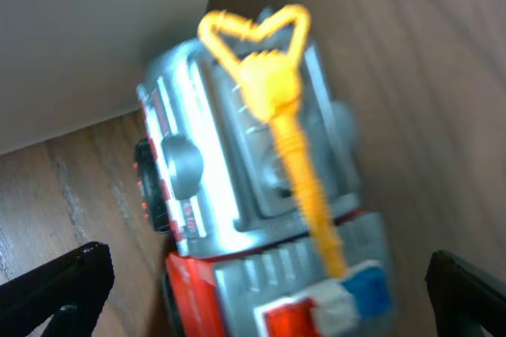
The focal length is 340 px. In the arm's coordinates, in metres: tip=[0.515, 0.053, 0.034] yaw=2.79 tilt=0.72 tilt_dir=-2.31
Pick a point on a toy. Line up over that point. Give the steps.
Toy: at (264, 298)
Where the gripper would land: (265, 274)
Offset right in the image ≈ -0.008 m
Offset up in the image ≈ -0.001 m
Image right, in the arm's axes = (cos(yaw), sin(yaw)) = (cos(2.79), sin(2.79)) = (-0.939, 0.344)
Image up, in the arm's axes = (-sin(yaw), cos(yaw)) = (-0.344, -0.939)
Move = offset right * image right + offset up * image up = -0.008 * (-0.939, 0.344) + (-0.001) * (-0.344, -0.939) = (0.008, -0.002) m
Target = tip + move = (0.515, 0.053) + (0.008, -0.002) = (0.523, 0.051) m
Distance to move = sqrt(0.008^2 + (-0.002)^2) = 0.008 m
Already lined up (within 0.02 m)? 0.008 < 0.02, so yes
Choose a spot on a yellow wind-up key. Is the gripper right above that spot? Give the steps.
Yellow wind-up key: at (297, 164)
Where the gripper would land: (265, 274)
Offset right in the image ≈ -0.003 m
Offset up in the image ≈ 0.026 m
Image right, in the arm's axes = (cos(yaw), sin(yaw)) = (cos(2.79), sin(2.79)) = (-0.939, 0.344)
Image up, in the arm's axes = (-sin(yaw), cos(yaw)) = (-0.344, -0.939)
Move = offset right * image right + offset up * image up = -0.003 * (-0.939, 0.344) + 0.026 * (-0.344, -0.939) = (-0.006, -0.025) m
Target = tip + move = (0.515, 0.053) + (-0.006, -0.025) = (0.509, 0.028) m
Distance to move = sqrt((-0.006)^2 + (-0.025)^2) = 0.026 m
Lined up (within 0.02 m)? 0.026 >= 0.02, so no
